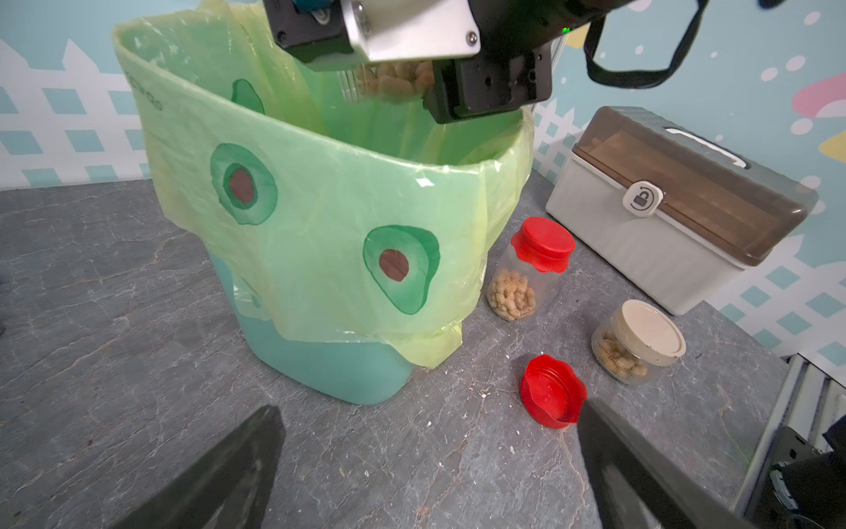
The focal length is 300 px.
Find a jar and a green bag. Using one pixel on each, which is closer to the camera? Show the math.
Jar: pixel (639, 342), depth ≈ 35.2 cm
Green bag: pixel (350, 204), depth ≈ 12.3 cm
Depths: 12.3 < 35.2
Answer: green bag
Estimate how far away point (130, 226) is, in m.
0.384
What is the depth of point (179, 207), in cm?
16.8
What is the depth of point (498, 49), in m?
0.154
